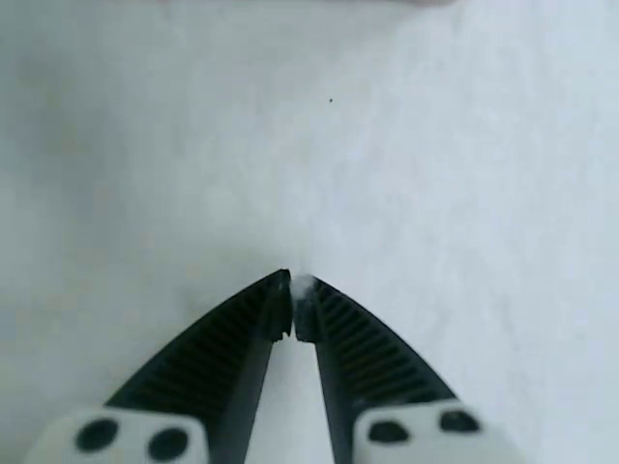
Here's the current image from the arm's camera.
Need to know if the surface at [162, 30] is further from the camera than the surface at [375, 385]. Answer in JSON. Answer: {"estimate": true}
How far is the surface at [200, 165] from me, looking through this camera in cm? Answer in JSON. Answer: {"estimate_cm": 15.1}
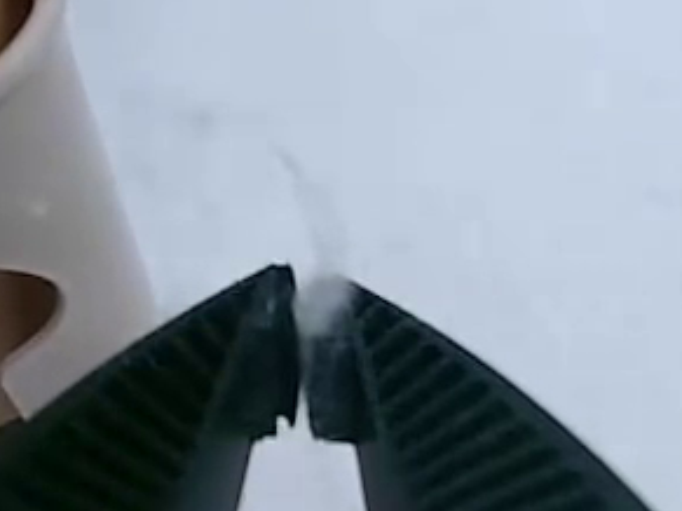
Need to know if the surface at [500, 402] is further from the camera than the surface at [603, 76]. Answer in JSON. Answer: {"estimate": false}
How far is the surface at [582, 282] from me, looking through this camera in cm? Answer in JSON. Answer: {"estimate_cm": 27.0}
